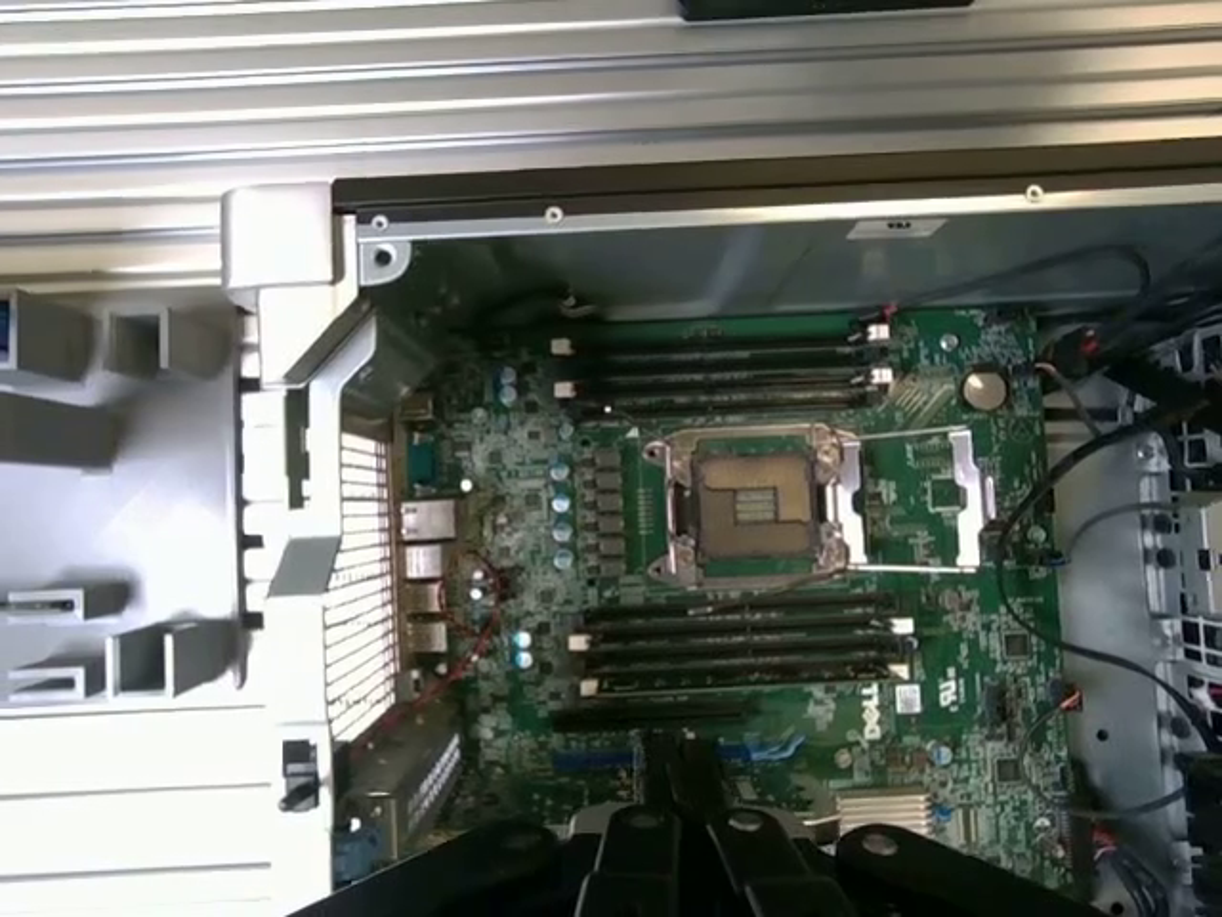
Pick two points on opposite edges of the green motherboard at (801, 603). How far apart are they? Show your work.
True size ≈ 26.4 cm
Endpoints: (445, 615), (997, 597)
Size in pixels = √((997 − 445)² + (615 − 597)²) = 552 px
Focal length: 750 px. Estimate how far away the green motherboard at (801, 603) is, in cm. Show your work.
Distance = focal length × true size / size in pixels = 750 × 26.4 / 552 = 35.9 cm
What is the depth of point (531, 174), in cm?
21.5
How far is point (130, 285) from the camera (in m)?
0.385
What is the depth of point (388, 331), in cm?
24.6
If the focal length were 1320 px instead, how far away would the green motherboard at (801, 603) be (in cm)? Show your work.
Distance = focal length × true size / size in pixels = 1320 × 26.4 / 552 = 63.1 cm
